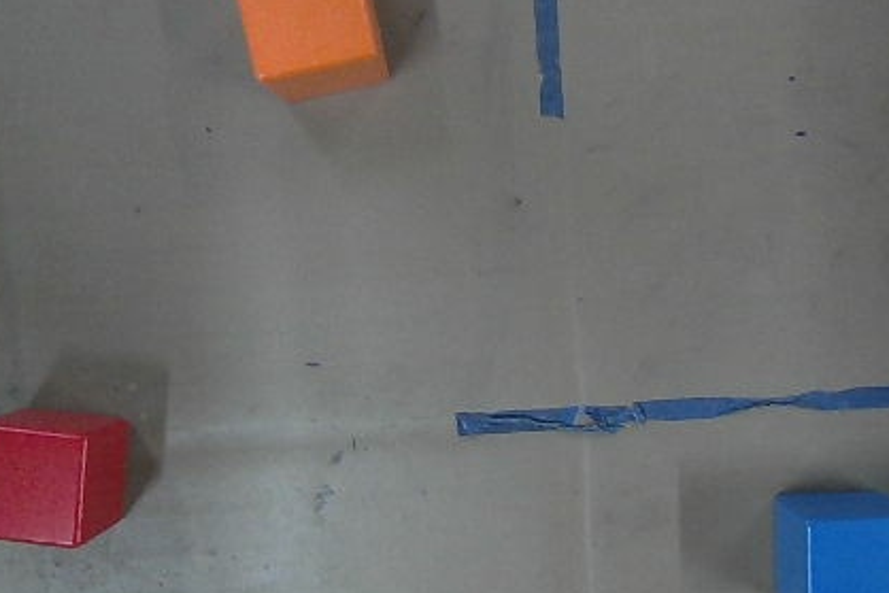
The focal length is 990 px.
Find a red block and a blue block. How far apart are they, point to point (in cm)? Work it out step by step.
Red block: at (47, 468), depth ≈ 41.0 cm
Blue block: at (847, 547), depth ≈ 40.4 cm
Gap in the image plane ≈ 33.1 cm
Depth gap = 41.0 − 40.4 = 0.6 cm
Distance = √(gap in the image plane² + depth gap²) = √(33.1² + 0.6²) = 33.1 cm
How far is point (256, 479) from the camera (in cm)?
45.9
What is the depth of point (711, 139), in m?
0.435
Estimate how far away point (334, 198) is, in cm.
44.2
